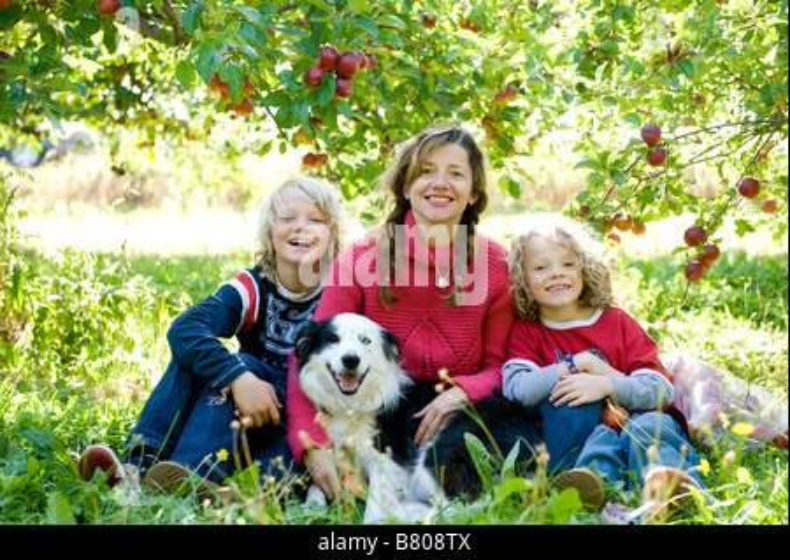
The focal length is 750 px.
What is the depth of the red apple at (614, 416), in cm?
254.7
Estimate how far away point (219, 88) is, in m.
3.010
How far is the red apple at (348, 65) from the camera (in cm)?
272.7
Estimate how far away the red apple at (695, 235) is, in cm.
332.4
